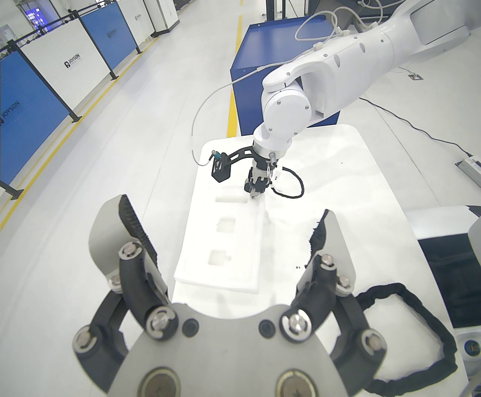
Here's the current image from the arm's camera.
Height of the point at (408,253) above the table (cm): 0.0
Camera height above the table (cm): 45.6
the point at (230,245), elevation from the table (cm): 3.2
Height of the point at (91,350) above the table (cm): 38.8
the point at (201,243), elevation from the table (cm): 3.2
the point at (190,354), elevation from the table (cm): 38.9
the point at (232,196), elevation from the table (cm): 3.3
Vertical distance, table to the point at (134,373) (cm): 39.4
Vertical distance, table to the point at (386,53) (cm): 34.5
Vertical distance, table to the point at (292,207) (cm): 0.0
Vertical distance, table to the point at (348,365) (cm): 37.1
